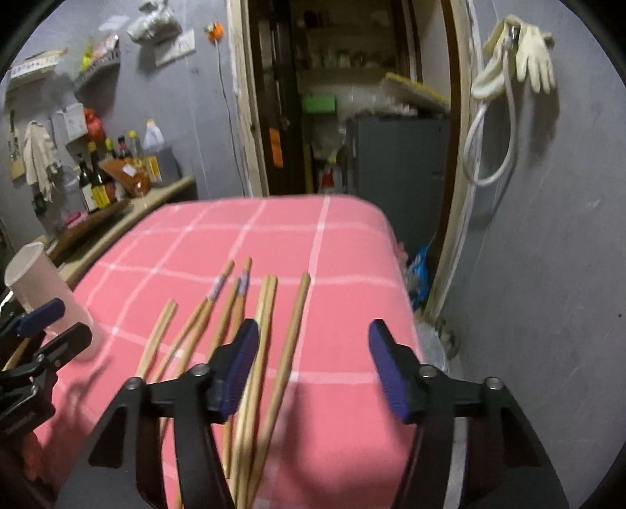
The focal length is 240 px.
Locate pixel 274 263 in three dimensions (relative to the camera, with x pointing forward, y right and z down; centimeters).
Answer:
(27.6, -4.2, 0.2)

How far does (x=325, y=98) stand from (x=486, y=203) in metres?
1.398

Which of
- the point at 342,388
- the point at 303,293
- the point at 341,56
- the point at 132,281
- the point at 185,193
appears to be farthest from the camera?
the point at 341,56

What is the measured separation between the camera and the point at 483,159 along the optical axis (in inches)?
22.42

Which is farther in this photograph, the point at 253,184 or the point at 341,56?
the point at 341,56

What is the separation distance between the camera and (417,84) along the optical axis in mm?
775

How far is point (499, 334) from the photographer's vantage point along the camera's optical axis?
1.896 feet

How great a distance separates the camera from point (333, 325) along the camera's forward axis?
20.2cm

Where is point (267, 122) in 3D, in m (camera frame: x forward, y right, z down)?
(0.766, -0.157, -0.509)

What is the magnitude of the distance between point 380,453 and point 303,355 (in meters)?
0.099

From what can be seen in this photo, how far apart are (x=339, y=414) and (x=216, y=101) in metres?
0.827

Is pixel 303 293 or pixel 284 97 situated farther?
pixel 284 97

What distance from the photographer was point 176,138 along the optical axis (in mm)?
671

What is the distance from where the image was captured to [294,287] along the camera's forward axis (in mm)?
242

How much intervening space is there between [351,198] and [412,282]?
842 mm

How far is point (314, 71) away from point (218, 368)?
2052 mm

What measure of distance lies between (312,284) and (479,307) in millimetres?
818

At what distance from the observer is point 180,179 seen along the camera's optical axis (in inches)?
29.09

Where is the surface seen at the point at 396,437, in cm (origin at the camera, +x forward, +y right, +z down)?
(11.8, 5.5, 11.4)

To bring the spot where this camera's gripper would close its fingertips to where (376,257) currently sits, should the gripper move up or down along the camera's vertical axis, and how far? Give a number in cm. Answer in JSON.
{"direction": "up", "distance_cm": 4.2}

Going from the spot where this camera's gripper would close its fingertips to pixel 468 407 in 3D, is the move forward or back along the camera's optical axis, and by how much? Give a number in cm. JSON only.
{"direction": "back", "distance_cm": 7.2}

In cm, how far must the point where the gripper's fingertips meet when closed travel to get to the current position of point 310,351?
6.6

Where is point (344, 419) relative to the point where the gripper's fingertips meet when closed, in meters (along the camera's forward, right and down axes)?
(0.006, 0.022, 0.070)

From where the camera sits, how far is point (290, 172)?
4.640 feet

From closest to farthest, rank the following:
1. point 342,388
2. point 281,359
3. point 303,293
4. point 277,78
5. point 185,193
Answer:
point 342,388, point 281,359, point 303,293, point 185,193, point 277,78

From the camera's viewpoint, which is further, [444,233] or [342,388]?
[444,233]

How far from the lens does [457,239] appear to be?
0.765 metres
